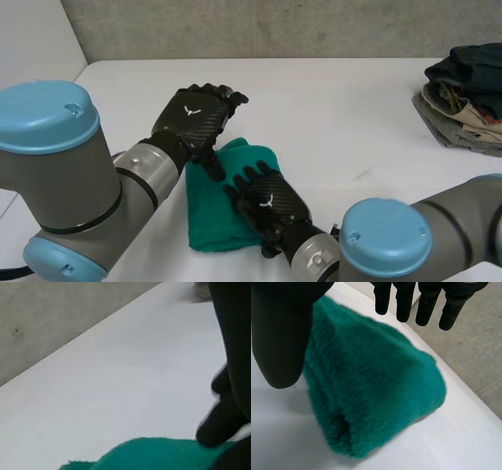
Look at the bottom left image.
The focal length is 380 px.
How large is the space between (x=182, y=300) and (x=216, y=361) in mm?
308

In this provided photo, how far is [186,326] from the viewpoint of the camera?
60.9 cm

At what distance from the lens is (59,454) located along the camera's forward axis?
393 millimetres

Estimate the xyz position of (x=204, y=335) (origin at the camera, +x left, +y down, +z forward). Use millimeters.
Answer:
(-107, -56, 548)

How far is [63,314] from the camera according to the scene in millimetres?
800

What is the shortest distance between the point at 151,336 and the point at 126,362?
0.280 feet

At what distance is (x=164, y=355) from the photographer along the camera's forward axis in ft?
1.76

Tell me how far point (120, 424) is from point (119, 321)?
43.1 cm

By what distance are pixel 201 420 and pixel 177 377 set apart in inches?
4.08

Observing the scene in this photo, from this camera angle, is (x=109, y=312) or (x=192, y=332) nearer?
(x=192, y=332)

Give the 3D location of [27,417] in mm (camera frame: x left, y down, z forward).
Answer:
(136, 58, 512)

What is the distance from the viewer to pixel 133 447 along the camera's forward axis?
0.874 feet

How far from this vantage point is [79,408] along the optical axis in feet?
1.56

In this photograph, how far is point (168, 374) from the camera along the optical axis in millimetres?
478

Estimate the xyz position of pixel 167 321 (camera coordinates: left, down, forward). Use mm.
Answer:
(-69, -94, 671)

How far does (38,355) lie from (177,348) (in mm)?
330

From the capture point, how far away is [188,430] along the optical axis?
0.36 meters

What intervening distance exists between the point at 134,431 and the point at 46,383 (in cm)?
27.4

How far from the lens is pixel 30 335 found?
0.75 meters
